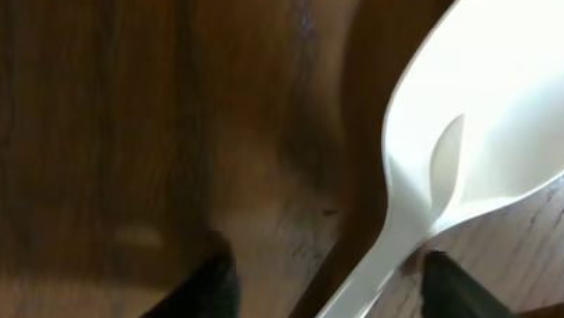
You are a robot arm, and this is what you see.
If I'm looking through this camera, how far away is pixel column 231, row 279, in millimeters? approximately 94 mm
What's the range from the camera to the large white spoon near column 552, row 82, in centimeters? approximately 7.1 cm
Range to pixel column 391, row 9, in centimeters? approximately 7.3 cm
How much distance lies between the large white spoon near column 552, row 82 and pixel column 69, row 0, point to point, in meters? approximately 0.079 m
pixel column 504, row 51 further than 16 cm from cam nope
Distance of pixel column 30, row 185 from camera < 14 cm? yep
